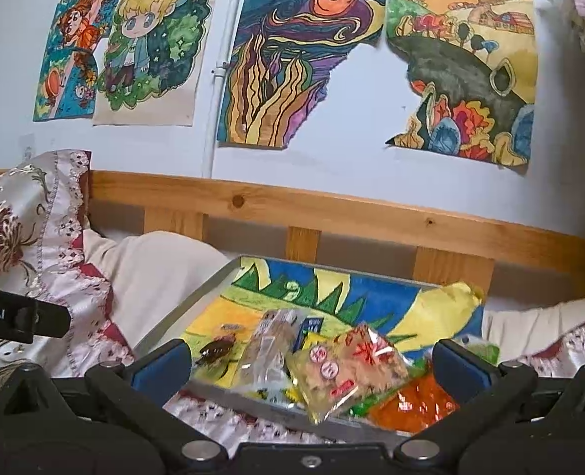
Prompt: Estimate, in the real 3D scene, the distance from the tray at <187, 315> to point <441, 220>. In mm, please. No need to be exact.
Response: 365 mm.

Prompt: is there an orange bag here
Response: Yes.

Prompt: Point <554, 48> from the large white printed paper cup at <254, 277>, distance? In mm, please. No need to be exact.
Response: This photo doesn't show any large white printed paper cup.

